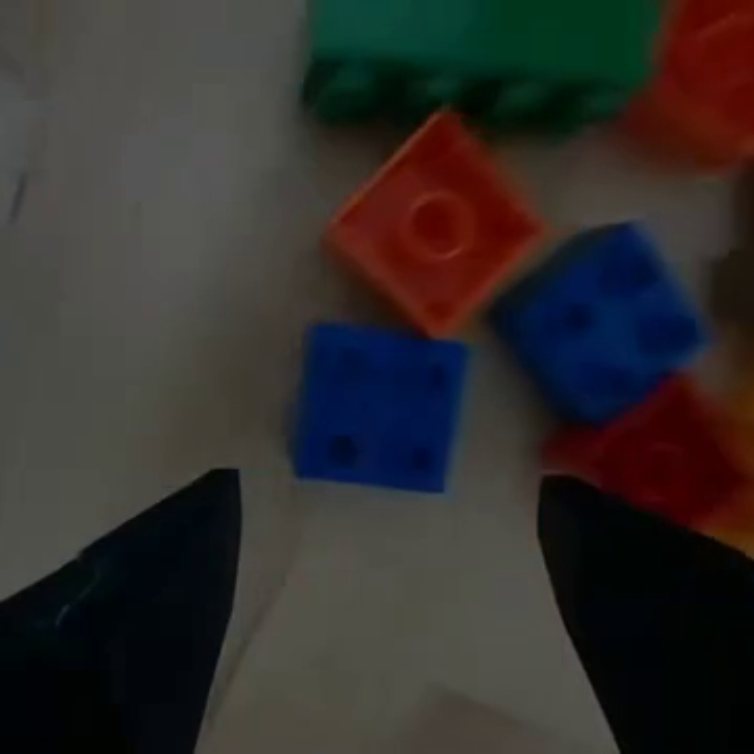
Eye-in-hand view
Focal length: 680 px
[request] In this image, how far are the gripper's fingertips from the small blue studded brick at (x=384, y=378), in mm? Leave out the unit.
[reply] 34
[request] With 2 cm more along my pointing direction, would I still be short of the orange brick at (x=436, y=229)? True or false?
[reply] True.
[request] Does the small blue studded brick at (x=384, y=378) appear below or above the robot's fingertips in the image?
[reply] Above.
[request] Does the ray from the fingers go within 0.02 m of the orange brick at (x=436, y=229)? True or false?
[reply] False.
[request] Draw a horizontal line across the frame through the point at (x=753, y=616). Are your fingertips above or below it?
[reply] Above.
